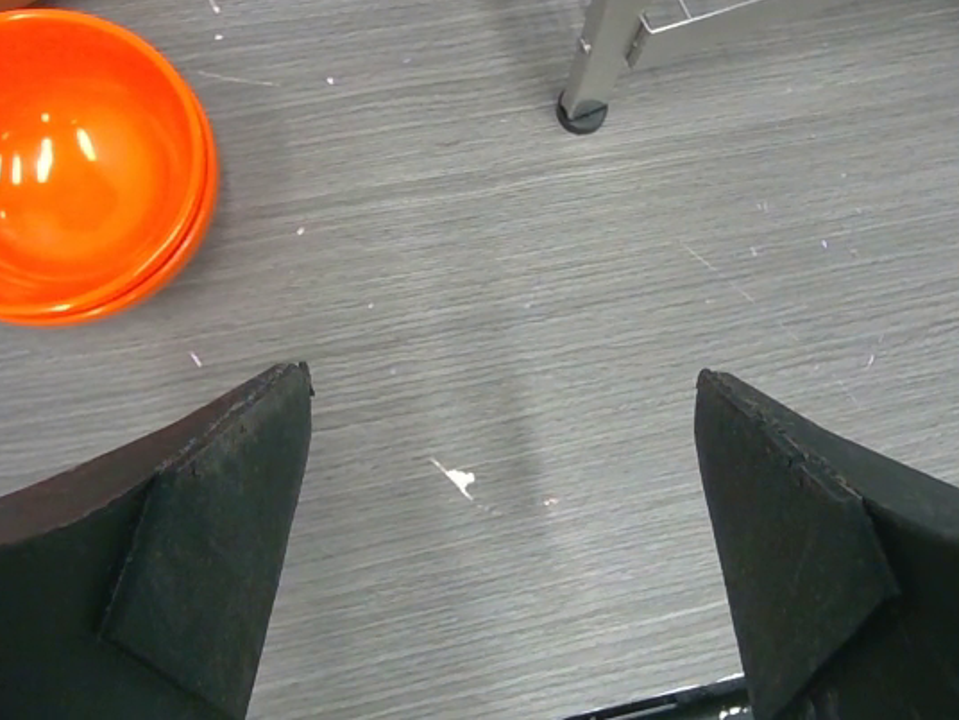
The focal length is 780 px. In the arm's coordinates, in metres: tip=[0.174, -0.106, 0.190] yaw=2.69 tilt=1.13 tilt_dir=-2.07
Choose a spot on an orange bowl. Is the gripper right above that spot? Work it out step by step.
Orange bowl: pixel (31, 163)
Where the gripper would land: (464, 444)
Error right in the picture ≈ -0.167 m
Error up in the picture ≈ 0.100 m
Picture right, in the arm's axes = (cos(yaw), sin(yaw)) = (cos(2.69), sin(2.69)) = (-0.900, 0.436)
Picture up, in the arm's axes = (-sin(yaw), cos(yaw)) = (-0.436, -0.900)
Move = error right · picture right + error up · picture up = -0.167 · (-0.900, 0.436) + 0.100 · (-0.436, -0.900) = (0.107, -0.163) m
Goal = tip + move = (0.174, -0.106) + (0.107, -0.163) = (0.281, -0.269) m
Length of the move = √(0.107² + (-0.163)²) = 0.195 m
Lined up (within 0.02 m)? 0.195 ≥ 0.02, so no
